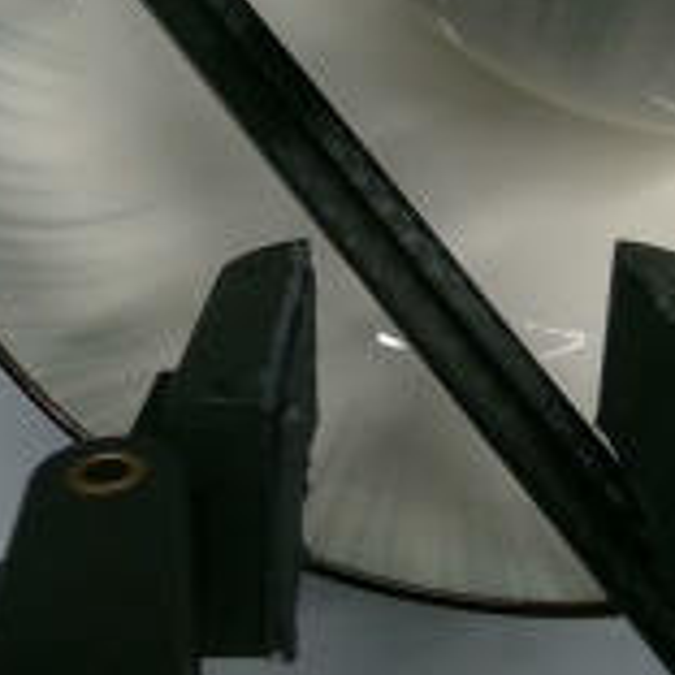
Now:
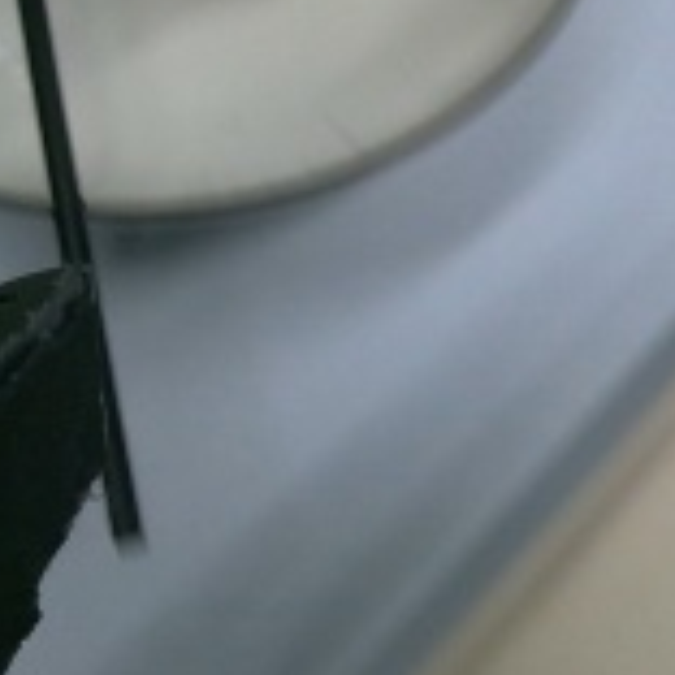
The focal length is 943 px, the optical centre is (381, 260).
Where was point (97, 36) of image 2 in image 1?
hidden
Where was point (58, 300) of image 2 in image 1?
on the gripper
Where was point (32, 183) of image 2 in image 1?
hidden
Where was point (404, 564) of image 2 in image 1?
out of view
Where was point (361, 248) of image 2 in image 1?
out of view
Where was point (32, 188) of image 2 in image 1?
hidden
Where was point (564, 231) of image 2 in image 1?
out of view
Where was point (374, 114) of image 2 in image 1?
out of view
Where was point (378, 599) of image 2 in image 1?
out of view
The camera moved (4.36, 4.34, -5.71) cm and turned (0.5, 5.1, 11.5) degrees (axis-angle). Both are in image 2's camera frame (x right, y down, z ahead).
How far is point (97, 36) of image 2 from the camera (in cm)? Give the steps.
In image 1: hidden, so can't triangulate
Estimated depth ~ 20.1 cm
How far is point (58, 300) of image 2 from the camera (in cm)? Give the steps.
In image 1: it moves with the camera, so can't triangulate
Estimated depth ~ 8.6 cm
